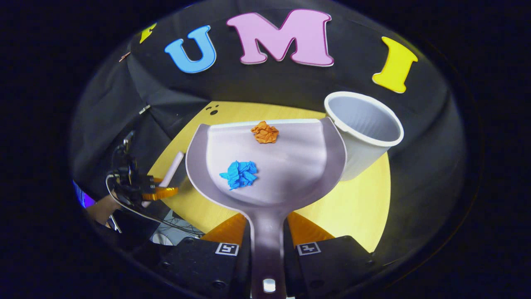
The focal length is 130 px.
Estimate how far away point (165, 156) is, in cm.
38.0
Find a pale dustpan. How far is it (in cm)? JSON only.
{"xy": [290, 165], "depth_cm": 16.4}
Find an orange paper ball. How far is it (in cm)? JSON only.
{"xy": [265, 132], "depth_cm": 17.9}
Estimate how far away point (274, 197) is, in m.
0.147
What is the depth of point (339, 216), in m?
0.212
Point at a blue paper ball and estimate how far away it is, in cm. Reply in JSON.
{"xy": [239, 174], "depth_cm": 16.1}
